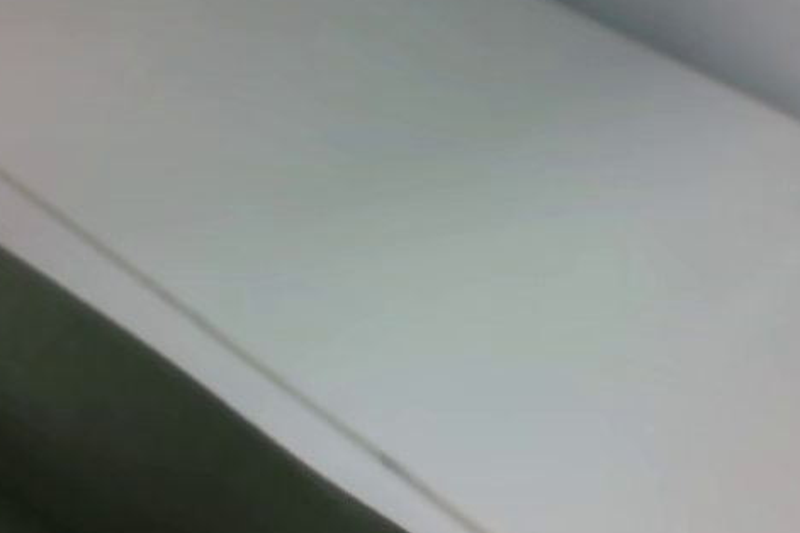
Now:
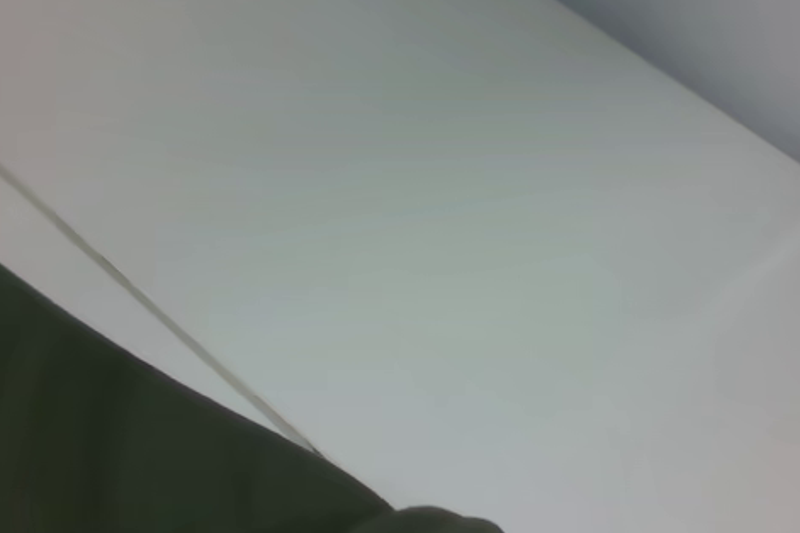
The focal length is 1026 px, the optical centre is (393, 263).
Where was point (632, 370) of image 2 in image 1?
[665, 354]
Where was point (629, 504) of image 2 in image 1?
[660, 470]
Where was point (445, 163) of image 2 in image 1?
[485, 188]
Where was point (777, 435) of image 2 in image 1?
out of view
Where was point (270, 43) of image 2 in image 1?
[321, 101]
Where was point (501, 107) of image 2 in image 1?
[537, 129]
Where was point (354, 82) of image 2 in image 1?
[398, 125]
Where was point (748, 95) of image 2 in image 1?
[783, 84]
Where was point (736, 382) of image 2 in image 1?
[767, 355]
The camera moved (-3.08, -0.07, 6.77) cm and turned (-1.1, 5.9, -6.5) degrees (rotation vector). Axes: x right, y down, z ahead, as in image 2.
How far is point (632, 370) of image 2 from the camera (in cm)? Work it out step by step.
In image 1: (665, 354)
Lens distortion: small
Corrected for the turn = (665, 354) rotated by (1.1, -5.9, 6.5) degrees = (544, 356)
Disparity in x = 544 - 632 = -88 px
Pixels from centre = 544 - 393 = 151 px
Depth = (focal length * move right - pixels from centre * move ahead) / disparity = (1026 * (-3.08) - 151 * 6.77) / (-88) = (-3160.08 - 1022.27) / (-88) = -4182.35 / (-88) = 47.5 cm
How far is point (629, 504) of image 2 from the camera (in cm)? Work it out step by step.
In image 1: (660, 470)
Lens distortion: small
Corrected for the turn = (660, 470) rotated by (1.1, -5.9, 6.5) degrees = (526, 468)
Disparity in x = 526 - 629 = -103 px
Pixels from centre = 526 - 393 = 133 px
Depth = (focal length * move right - pixels from centre * move ahead) / disparity = (1026 * (-3.08) - 133 * 6.77) / (-103) = (-3160.08 - 900.41) / (-103) = -4060.49 / (-103) = 39.4 cm
